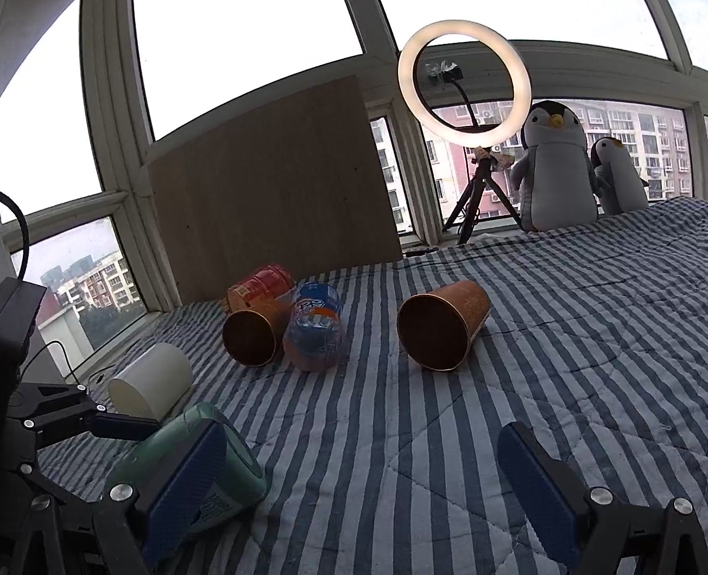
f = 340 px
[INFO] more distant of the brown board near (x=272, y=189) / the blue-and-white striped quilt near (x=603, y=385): The brown board
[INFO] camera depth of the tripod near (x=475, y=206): 0.601 meters
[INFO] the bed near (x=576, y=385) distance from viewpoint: 0.211 meters
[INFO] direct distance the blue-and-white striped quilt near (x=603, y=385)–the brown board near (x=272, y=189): 0.660 meters
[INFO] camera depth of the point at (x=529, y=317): 0.327 meters
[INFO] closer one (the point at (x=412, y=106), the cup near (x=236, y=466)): The cup near (x=236, y=466)
